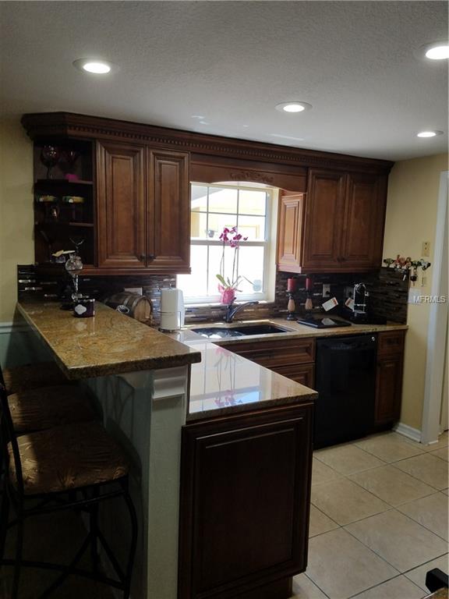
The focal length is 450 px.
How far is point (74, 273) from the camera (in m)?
2.714
